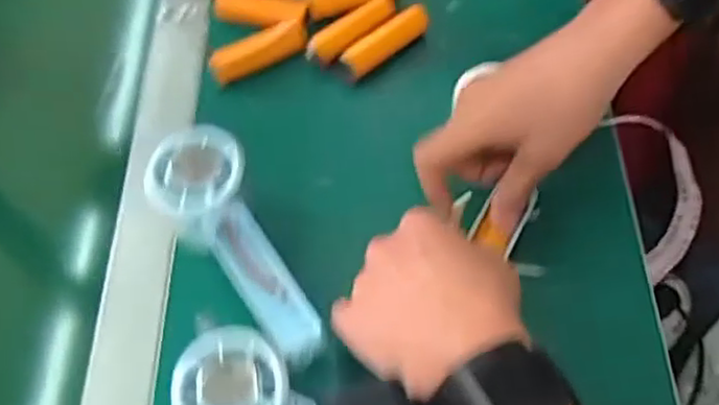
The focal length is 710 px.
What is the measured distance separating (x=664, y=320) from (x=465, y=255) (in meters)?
0.231

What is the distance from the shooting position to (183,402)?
13.66 inches

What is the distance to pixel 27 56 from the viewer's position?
1.600m

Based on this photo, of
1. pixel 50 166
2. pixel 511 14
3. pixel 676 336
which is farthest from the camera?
pixel 50 166

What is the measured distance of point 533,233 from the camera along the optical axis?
0.446 metres

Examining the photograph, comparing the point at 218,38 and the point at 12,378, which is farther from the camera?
the point at 12,378

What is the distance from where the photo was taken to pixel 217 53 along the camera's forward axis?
1.670 ft

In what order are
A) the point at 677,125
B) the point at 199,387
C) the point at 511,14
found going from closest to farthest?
1. the point at 199,387
2. the point at 511,14
3. the point at 677,125

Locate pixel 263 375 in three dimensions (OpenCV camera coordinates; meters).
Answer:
(-0.048, 0.087, 0.355)

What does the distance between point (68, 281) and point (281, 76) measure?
756 mm

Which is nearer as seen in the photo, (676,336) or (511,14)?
(676,336)

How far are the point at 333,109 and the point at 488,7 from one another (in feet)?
0.496

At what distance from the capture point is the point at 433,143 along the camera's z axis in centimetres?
41.5

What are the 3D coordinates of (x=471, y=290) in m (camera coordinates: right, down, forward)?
(0.048, 0.038, 0.302)

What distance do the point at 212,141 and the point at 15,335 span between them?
815 millimetres

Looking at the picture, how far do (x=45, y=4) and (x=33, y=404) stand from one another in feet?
2.947

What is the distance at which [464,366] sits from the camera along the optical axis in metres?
0.270

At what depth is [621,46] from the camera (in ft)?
1.232

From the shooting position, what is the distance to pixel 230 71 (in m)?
0.513

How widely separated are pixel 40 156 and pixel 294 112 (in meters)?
1.439

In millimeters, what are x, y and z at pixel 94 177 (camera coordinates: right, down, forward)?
(-710, -66, 1898)

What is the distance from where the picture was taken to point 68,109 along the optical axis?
1736mm

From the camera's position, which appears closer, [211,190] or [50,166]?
[211,190]
